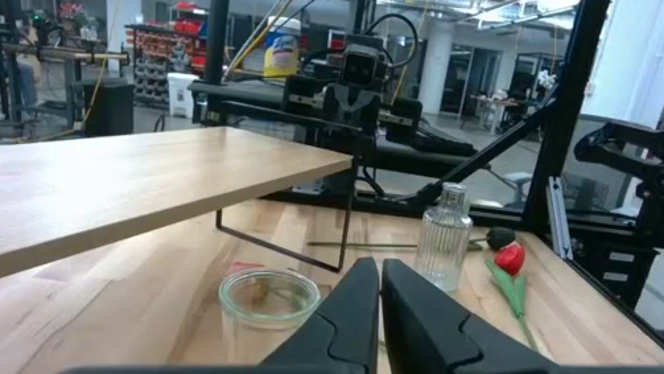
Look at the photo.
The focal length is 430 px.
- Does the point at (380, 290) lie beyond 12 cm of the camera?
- no
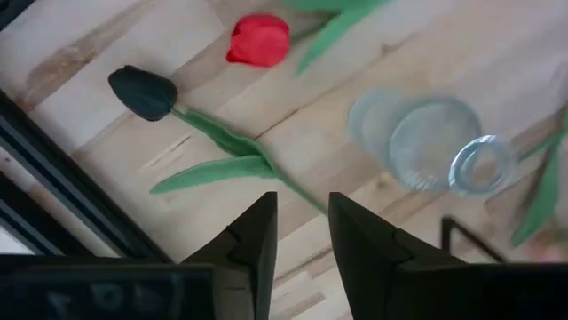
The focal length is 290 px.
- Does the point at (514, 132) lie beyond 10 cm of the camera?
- yes
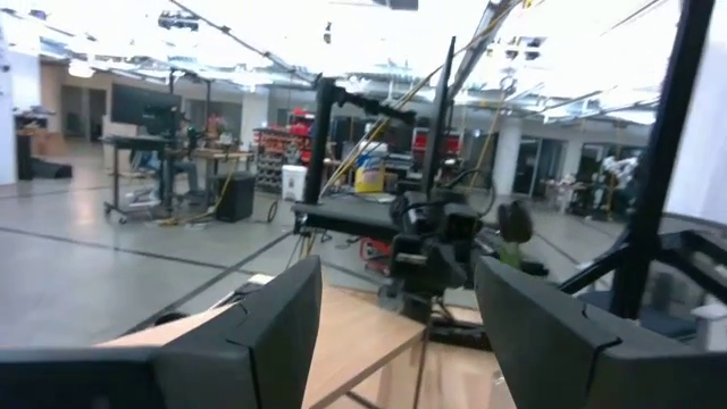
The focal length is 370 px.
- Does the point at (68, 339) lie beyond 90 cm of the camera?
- yes
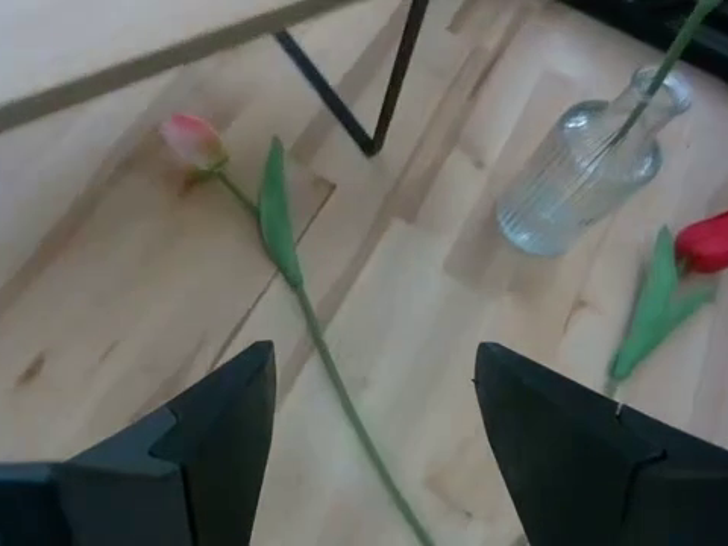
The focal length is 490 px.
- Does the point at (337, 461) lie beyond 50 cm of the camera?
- no
